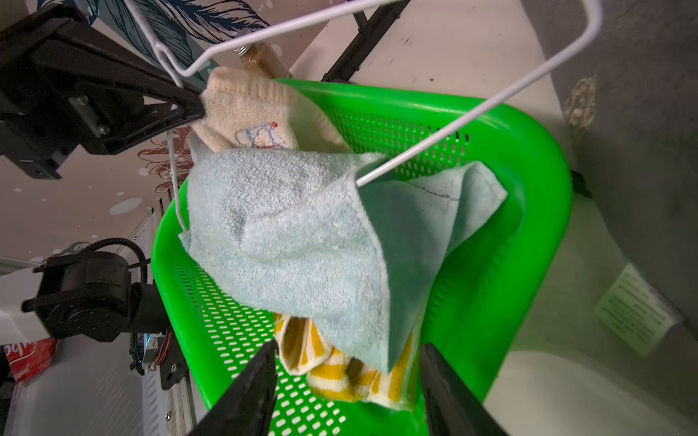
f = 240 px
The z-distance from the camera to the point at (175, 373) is 333 millimetres.
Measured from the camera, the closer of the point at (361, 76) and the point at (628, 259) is the point at (628, 259).
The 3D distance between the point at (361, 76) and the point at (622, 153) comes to 331 millimetres.
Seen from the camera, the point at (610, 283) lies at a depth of 168 millimetres.
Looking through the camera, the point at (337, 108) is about 250 millimetres away.
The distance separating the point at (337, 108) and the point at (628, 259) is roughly 255 millimetres.
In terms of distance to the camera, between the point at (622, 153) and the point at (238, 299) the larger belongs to the point at (238, 299).
